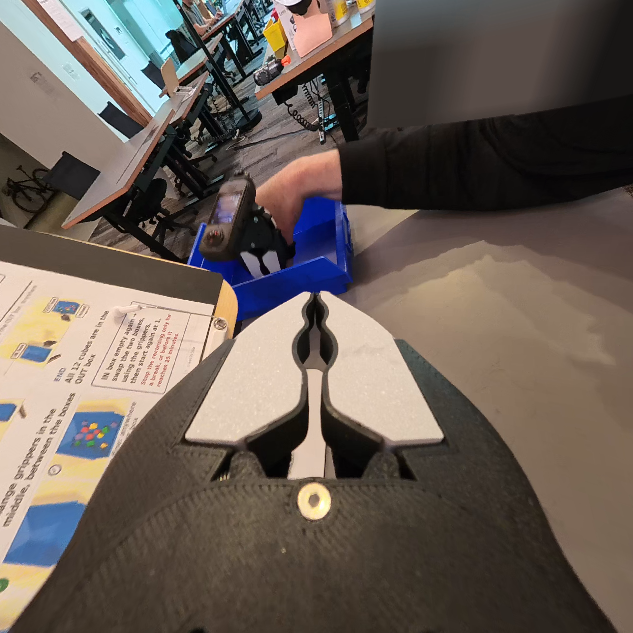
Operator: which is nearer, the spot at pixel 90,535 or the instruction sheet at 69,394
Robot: Pretty sure it's the spot at pixel 90,535.
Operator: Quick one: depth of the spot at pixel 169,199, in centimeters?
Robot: 352.1 centimeters.
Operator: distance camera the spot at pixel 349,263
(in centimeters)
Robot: Roughly 41.6 centimeters.
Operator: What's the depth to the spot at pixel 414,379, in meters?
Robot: Close to 0.079 meters.
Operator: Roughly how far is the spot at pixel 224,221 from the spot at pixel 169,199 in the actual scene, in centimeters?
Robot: About 397.0 centimeters.
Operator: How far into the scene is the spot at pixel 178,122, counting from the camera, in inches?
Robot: Close to 98.0 inches.
